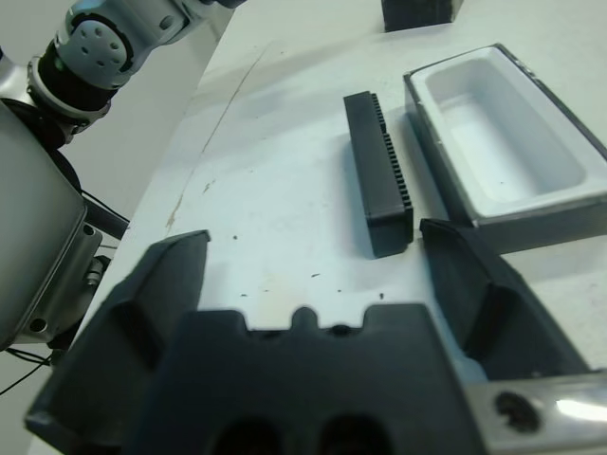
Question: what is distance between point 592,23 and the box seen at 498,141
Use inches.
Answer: 4.7 in

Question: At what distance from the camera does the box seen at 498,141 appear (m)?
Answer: 0.129 m

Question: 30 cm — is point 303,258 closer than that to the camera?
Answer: yes

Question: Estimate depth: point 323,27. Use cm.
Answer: 28.0 cm

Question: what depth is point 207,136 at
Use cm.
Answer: 24.0 cm

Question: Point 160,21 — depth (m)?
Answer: 0.192 m

